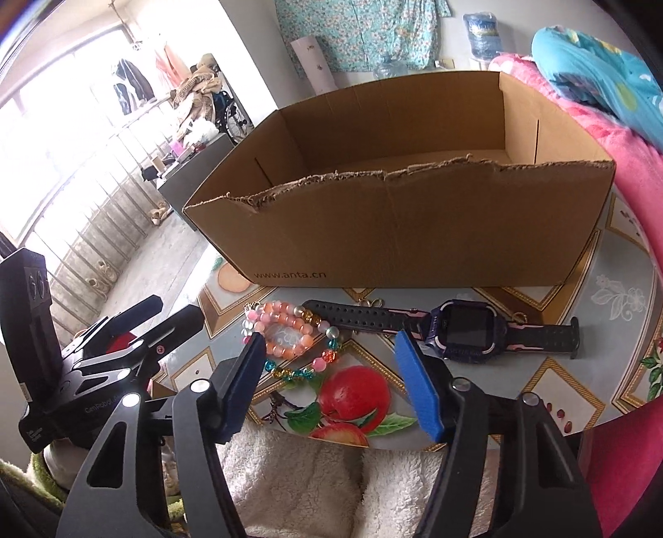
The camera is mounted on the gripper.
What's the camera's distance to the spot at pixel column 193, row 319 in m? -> 0.141
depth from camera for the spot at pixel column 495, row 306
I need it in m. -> 0.158
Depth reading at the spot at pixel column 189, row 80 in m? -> 1.410
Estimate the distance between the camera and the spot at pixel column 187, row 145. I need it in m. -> 1.414
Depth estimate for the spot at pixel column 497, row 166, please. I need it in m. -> 0.090
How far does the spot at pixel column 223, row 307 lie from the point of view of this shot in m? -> 0.262
